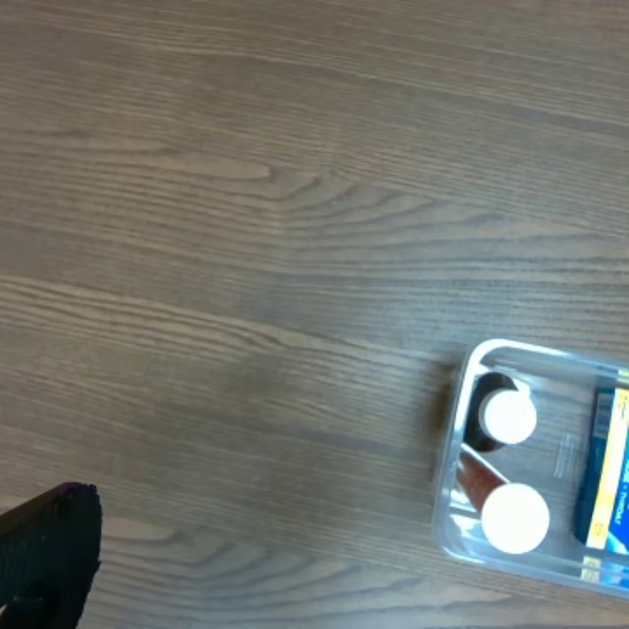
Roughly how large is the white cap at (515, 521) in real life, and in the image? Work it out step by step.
Actual span ≈ 3.5 cm
Edge pixels: (515, 483), (515, 552)
Apparent span = 552 − 483 = 69 px
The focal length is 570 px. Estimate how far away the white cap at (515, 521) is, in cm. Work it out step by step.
Distance = focal length × actual span / apparent span = 570 × 3.5 / 69 = 28.9 cm
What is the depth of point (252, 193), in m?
0.442
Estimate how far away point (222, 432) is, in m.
0.422
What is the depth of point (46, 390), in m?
0.421
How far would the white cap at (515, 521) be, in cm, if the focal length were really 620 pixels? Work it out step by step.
Distance = focal length × actual span / apparent span = 620 × 3.5 / 69 = 31.4 cm
